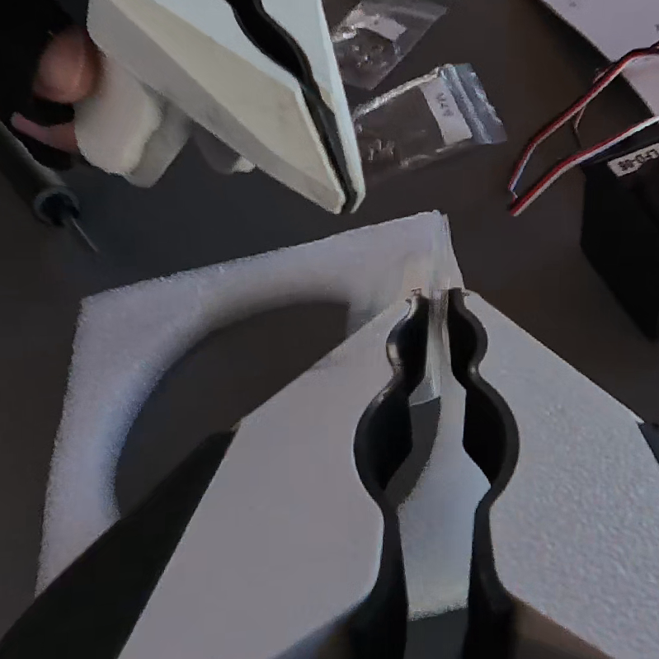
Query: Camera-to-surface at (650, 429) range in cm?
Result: 8.7 cm
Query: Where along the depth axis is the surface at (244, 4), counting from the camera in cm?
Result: 16.9 cm
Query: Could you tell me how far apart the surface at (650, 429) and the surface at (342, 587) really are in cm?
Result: 4.8 cm
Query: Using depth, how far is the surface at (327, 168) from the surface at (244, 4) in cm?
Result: 5.0 cm
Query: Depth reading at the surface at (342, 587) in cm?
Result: 7.2 cm
